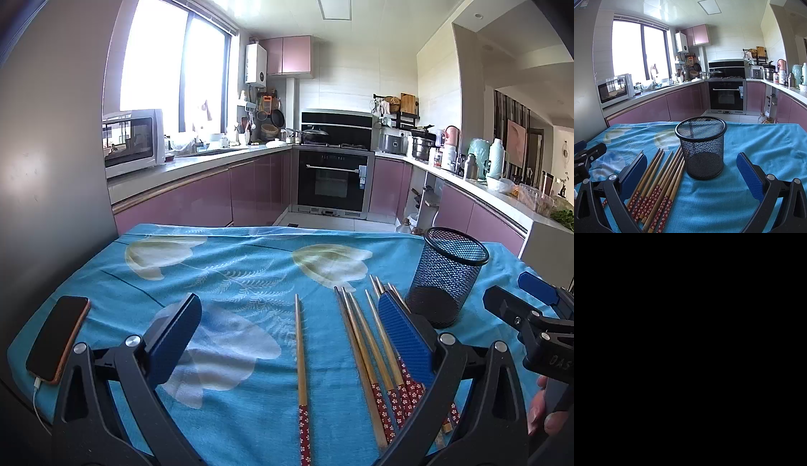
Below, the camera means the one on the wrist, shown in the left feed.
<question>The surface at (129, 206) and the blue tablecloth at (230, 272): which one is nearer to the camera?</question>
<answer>blue tablecloth at (230, 272)</answer>
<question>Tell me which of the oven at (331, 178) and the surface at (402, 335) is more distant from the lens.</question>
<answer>oven at (331, 178)</answer>
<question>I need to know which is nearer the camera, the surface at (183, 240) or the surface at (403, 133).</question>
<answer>surface at (183, 240)</answer>
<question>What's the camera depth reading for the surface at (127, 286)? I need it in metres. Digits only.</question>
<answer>0.236</answer>
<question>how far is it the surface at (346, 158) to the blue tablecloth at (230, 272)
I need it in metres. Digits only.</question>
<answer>2.068</answer>
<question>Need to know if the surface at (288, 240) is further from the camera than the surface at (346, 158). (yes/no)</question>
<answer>No.</answer>
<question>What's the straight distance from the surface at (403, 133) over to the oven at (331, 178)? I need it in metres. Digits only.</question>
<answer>1.127</answer>
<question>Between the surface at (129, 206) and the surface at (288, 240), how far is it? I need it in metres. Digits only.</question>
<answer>0.468</answer>
